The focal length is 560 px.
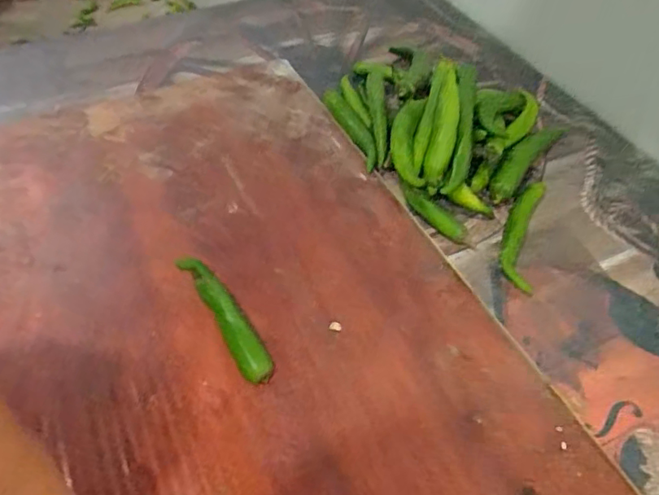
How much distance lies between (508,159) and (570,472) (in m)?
0.309

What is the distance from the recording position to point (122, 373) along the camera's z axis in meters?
0.406

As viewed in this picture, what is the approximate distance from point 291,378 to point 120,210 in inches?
9.27

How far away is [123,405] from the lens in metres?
0.387

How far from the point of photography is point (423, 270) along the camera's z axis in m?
0.480

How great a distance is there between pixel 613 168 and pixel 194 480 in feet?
1.716

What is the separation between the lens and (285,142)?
0.585 meters

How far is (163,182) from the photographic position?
21.18 inches

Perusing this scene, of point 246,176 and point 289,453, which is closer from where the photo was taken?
point 289,453

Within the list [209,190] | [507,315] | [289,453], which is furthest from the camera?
[209,190]

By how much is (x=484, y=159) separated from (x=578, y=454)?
29.0 centimetres

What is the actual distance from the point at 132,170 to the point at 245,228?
0.451 ft

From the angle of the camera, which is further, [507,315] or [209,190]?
[209,190]

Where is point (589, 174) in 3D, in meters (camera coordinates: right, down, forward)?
(0.279, -0.078, 0.602)

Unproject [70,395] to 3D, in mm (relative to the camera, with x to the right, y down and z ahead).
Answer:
(-180, 103, 390)

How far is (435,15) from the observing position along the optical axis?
2.564 ft

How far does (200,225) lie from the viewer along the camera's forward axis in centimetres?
50.7

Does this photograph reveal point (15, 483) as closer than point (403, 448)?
Yes

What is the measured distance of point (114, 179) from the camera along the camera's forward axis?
1.762 feet

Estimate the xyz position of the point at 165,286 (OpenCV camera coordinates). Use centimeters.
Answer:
(-13.5, 3.2, 46.4)

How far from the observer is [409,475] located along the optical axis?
1.187ft

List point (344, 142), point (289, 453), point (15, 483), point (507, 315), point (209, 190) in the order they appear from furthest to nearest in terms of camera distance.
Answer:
1. point (344, 142)
2. point (209, 190)
3. point (507, 315)
4. point (289, 453)
5. point (15, 483)

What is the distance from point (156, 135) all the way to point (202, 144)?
2.00 inches
